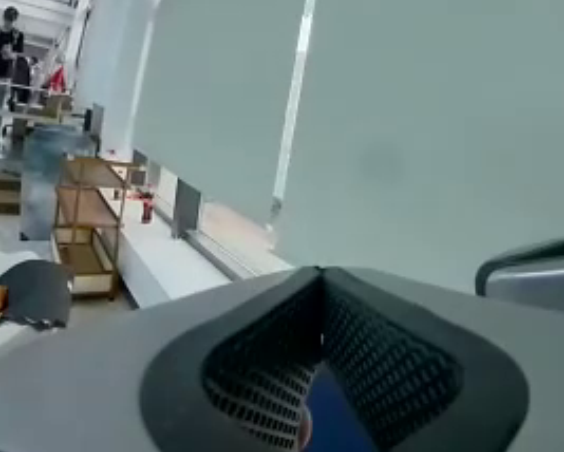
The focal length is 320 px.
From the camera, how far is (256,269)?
1458mm

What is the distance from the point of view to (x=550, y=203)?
0.508m

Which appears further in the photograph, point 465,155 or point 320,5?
point 320,5

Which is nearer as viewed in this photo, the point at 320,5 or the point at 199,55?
the point at 320,5

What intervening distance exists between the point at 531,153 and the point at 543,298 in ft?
1.788

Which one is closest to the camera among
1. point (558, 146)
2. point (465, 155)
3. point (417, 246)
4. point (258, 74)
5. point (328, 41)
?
point (558, 146)

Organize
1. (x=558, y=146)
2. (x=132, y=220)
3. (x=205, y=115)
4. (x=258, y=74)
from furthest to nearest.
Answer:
1. (x=132, y=220)
2. (x=205, y=115)
3. (x=258, y=74)
4. (x=558, y=146)

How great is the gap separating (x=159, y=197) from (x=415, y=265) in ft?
5.792

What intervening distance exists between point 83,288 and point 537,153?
6.550 ft

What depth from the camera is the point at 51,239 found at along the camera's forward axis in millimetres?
1982

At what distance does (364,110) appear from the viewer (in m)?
0.780

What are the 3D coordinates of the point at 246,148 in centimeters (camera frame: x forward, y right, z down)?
(116.6, -13.7, -28.0)

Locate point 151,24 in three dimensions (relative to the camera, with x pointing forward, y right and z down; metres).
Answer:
(1.987, -1.037, -1.434)

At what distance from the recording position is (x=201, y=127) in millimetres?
1402

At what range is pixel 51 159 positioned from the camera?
1.892m

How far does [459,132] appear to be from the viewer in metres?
0.613

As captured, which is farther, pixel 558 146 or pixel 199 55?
pixel 199 55

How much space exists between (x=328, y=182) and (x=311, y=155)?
0.343 feet

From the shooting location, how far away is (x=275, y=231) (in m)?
1.077

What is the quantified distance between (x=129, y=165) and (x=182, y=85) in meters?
0.502

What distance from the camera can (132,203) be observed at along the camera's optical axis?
2.110 meters

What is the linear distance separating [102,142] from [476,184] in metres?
2.372

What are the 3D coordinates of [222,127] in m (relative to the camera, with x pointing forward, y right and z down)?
(1.269, -0.250, -0.393)
